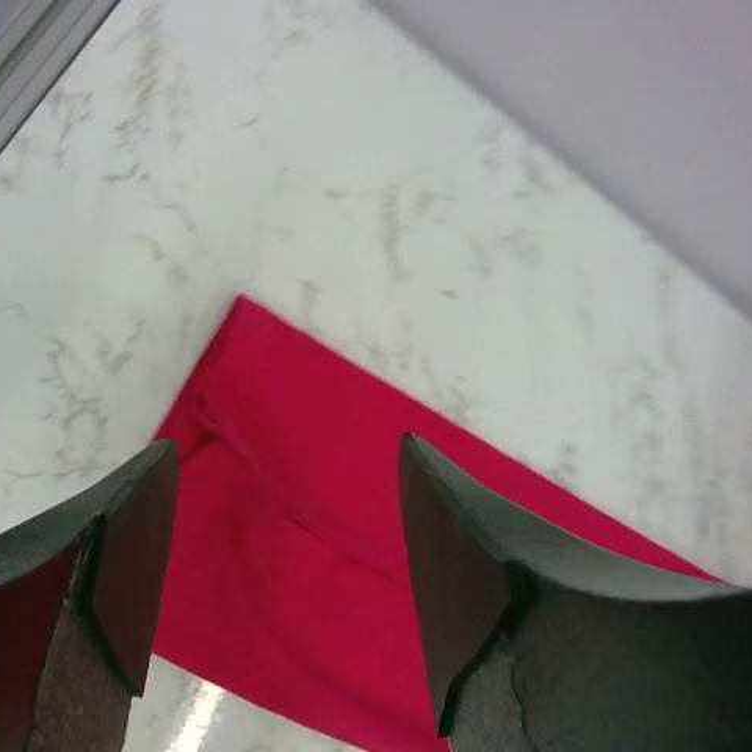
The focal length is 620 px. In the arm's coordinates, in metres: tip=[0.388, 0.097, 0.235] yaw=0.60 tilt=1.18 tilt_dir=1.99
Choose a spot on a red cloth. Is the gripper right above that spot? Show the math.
Red cloth: pixel (289, 602)
Where the gripper would land: (136, 506)
Error right in the image ≈ 0.094 m
Error up in the image ≈ -0.054 m
Image right, in the arm's axes = (cos(yaw), sin(yaw)) = (cos(0.60), sin(0.60)) = (0.825, 0.565)
Image up, in the arm's axes = (-sin(yaw), cos(yaw)) = (-0.565, 0.825)
Move = error right × image right + error up × image up = 0.094 × (0.825, 0.565) + (-0.054) × (-0.565, 0.825) = (0.108, 0.009) m
Goal = tip + move = (0.388, 0.097) + (0.108, 0.009) = (0.496, 0.106) m
Length of the move = √(0.108² + 0.009²) = 0.108 m
Lined up (within 0.02 m)? 0.108 ≥ 0.02, so no
